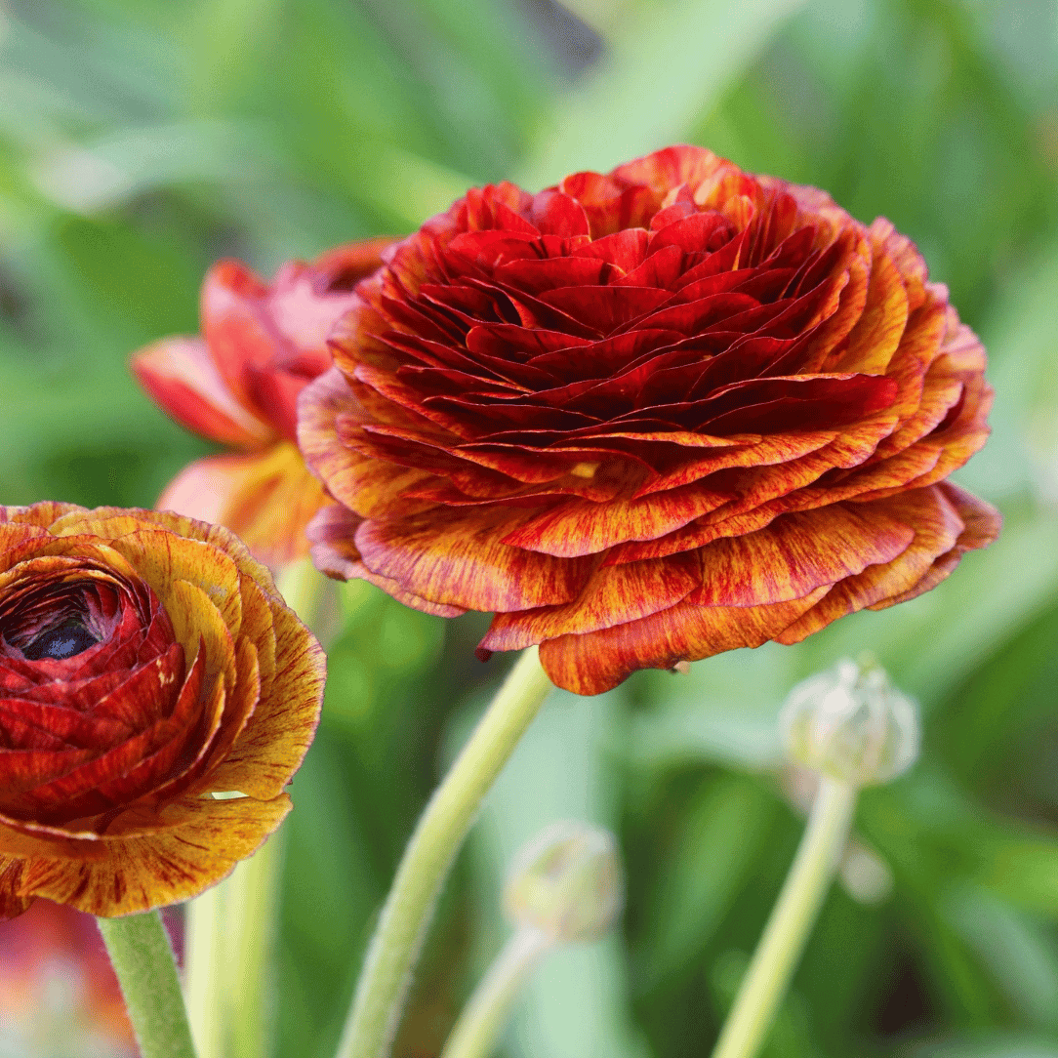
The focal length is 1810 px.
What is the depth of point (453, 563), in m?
0.187
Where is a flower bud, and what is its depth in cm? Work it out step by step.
Pixel: (851, 725)
Endpoints: (784, 706), (917, 744)
Apparent size = √((917 − 784)² + (744 − 706)²) = 138 px
Real size ≈ 1.8 cm
Depth = focal length × real size ÷ apparent size = 1810 × 1.8 ÷ 138 = 23.6 cm
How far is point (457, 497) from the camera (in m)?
0.191
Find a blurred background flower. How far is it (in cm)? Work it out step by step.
Pixel: (255, 391)
Endpoints: (223, 525), (284, 264)
Apparent size = √((284 − 223)² + (525 − 264)²) = 268 px
Real size ≈ 3.5 cm
Depth = focal length × real size ÷ apparent size = 1810 × 3.5 ÷ 268 = 23.6 cm
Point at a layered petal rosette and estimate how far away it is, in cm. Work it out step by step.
Pixel: (649, 417)
Endpoints: (300, 432), (987, 406)
Apparent size = √((987 − 300)² + (432 − 406)²) = 687 px
Real size ≈ 7.2 cm
Depth = focal length × real size ÷ apparent size = 1810 × 7.2 ÷ 687 = 19.0 cm
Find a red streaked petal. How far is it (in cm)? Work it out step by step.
Pixel: (197, 392)
Endpoints: (145, 348), (261, 444)
Apparent size = √((261 − 145)² + (444 − 348)²) = 151 px
Real size ≈ 2.0 cm
Depth = focal length × real size ÷ apparent size = 1810 × 2.0 ÷ 151 = 24.0 cm
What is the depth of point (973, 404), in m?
0.199
